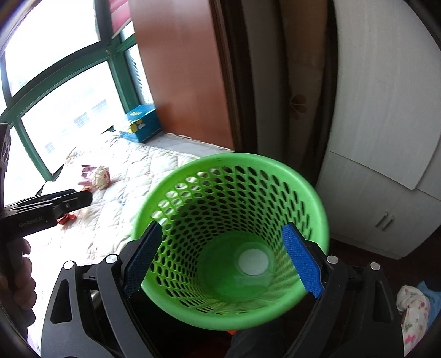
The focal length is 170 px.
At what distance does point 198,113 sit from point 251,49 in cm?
20.5

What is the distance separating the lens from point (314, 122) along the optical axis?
535 mm

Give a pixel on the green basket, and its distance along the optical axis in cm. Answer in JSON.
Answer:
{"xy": [231, 242], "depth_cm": 41.2}

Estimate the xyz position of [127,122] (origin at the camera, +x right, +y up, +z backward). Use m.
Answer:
(-0.340, 0.201, -0.520)

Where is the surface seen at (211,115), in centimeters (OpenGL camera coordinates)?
(-2.6, 14.4, -37.4)

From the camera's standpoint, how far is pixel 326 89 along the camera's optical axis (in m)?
0.428

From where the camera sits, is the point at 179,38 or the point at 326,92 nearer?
the point at 179,38

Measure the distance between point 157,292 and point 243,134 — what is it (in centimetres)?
35.4

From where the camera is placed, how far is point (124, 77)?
68.0 centimetres

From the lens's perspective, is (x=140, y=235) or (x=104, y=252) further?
(x=104, y=252)

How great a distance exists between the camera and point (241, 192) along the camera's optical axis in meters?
0.347

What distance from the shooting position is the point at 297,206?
243mm

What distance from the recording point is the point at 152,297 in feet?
0.468

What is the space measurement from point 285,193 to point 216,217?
7.20 inches

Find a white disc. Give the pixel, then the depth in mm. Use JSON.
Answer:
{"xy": [252, 262], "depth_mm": 371}

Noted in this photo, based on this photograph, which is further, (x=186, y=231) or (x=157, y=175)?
(x=157, y=175)

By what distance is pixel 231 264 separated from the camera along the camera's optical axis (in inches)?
14.71

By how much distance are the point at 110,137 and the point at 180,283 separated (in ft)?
2.212

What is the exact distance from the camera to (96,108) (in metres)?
0.665
